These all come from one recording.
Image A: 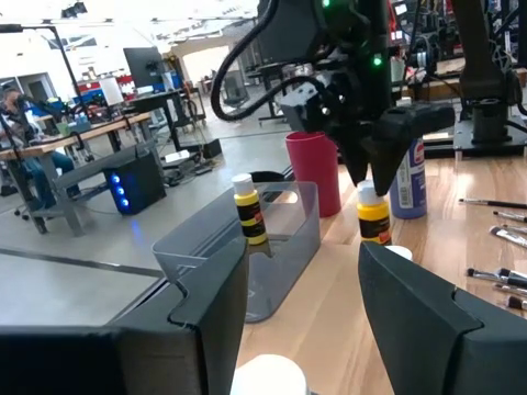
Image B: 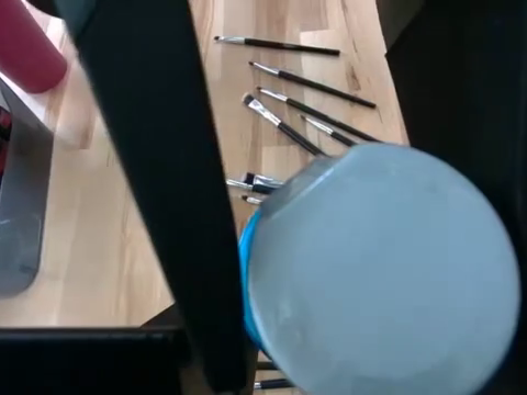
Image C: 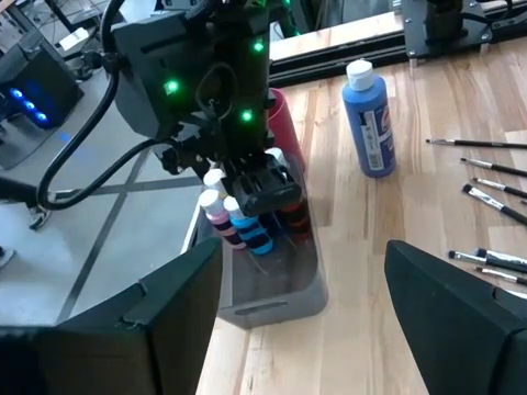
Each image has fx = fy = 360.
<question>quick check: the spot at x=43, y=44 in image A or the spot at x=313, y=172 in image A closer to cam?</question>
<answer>The spot at x=313, y=172 in image A</answer>
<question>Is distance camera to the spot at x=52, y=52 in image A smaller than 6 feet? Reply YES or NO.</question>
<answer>NO</answer>
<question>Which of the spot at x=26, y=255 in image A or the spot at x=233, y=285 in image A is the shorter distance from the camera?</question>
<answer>The spot at x=233, y=285 in image A</answer>
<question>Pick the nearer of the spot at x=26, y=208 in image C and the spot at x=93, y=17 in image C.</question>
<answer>The spot at x=26, y=208 in image C</answer>
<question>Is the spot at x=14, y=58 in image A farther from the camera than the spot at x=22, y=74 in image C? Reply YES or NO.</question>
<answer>YES</answer>
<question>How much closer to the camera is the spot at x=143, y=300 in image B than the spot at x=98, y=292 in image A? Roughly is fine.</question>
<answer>6 feet</answer>
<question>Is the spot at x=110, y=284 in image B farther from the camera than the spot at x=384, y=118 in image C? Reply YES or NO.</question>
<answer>NO</answer>
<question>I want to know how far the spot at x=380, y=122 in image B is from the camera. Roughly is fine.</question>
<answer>~1 foot</answer>
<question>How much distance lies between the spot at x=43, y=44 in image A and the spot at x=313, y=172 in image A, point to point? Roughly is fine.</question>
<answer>~17 feet</answer>
